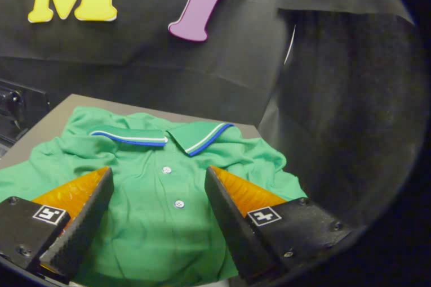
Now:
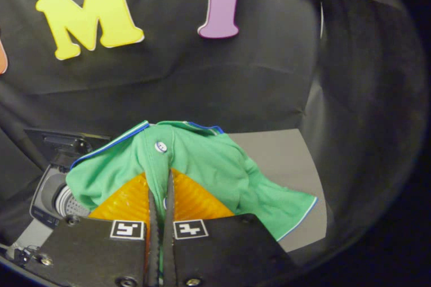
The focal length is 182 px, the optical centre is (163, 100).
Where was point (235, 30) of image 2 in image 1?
[204, 35]
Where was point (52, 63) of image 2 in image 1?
[21, 25]
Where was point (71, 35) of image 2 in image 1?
[52, 0]
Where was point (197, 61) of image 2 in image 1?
[157, 55]
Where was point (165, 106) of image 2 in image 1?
[111, 96]
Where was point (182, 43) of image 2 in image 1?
[149, 34]
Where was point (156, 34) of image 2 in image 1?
[129, 19]
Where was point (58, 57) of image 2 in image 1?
[29, 18]
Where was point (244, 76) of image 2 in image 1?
[200, 82]
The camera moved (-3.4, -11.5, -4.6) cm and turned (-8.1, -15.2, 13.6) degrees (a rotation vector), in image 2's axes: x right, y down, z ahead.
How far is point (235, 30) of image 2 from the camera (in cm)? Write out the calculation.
Match in image 1: (204, 35)
Lens distortion: too large to triangulate
Depth ≈ 54.3 cm
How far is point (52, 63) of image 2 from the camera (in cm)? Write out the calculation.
Match in image 1: (21, 25)
Lens distortion: too large to triangulate
Depth ≈ 64.1 cm
